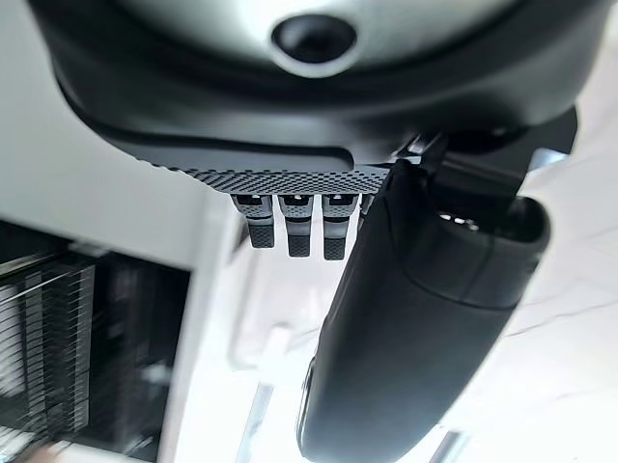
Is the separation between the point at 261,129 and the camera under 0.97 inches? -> no
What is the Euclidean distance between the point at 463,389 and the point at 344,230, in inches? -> 5.1 inches
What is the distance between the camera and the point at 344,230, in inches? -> 7.2 inches
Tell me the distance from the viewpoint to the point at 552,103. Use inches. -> 1.9 inches
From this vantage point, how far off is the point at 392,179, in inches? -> 2.2 inches
